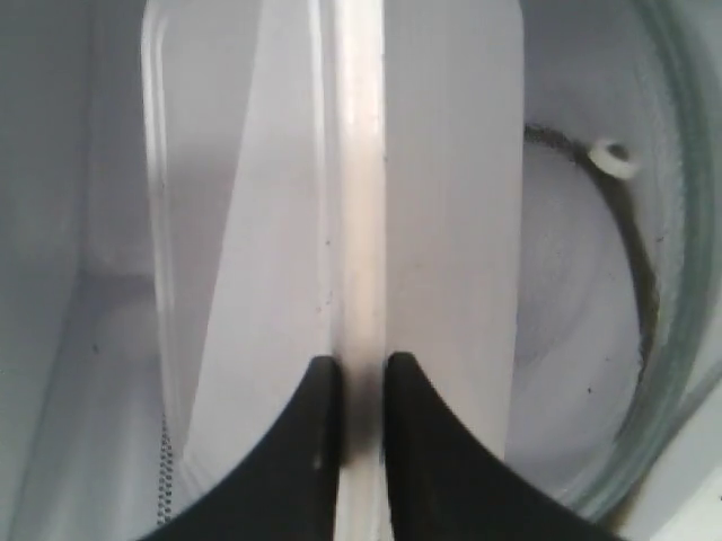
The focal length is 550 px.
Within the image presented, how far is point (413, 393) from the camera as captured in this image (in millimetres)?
96

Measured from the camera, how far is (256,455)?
78 mm

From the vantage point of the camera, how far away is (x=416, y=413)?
90mm

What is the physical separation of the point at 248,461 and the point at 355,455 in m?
0.035

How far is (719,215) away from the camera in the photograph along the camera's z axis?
5.63 inches

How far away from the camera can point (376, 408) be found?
107mm

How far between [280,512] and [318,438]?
0.065 feet

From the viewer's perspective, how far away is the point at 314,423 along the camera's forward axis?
87 mm

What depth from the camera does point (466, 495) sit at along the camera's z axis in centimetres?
6.8

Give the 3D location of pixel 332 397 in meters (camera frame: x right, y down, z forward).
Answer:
(-0.005, 0.027, 0.100)

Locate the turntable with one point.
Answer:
[677,282]

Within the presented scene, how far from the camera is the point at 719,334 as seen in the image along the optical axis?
0.459 ft

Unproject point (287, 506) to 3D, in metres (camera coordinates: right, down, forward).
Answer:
(-0.008, 0.030, 0.065)
